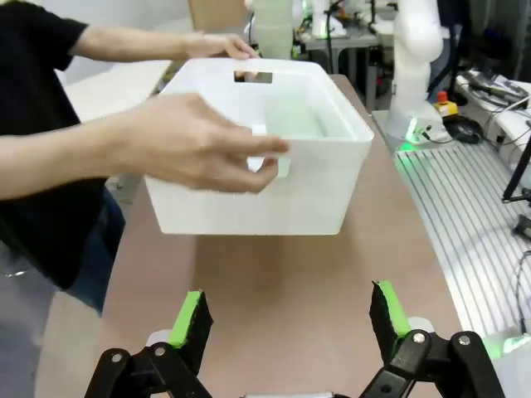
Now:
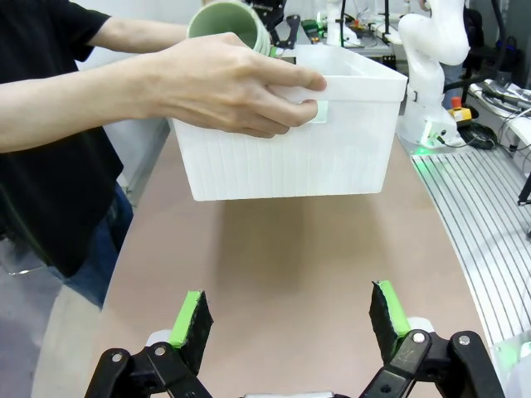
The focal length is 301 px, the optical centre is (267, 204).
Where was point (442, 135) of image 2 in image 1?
[427, 130]
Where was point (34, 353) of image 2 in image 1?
[35, 354]
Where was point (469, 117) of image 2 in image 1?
[455, 111]
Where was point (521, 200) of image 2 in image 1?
[505, 197]
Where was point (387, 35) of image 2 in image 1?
[373, 24]
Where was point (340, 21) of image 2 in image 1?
[327, 12]
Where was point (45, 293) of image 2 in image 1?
[41, 293]
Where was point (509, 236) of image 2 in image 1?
[493, 232]
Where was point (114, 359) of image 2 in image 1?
on the gripper
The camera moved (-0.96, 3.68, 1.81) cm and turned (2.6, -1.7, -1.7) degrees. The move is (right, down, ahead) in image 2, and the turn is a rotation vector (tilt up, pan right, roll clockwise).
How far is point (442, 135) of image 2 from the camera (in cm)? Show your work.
Match in image 1: (427, 130)
Lens distortion: too large to triangulate
Depth by eye ~ 84.2 cm
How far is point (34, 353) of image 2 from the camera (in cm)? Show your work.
Match in image 1: (35, 354)
Lens distortion: too large to triangulate
Depth by eye ~ 125.6 cm
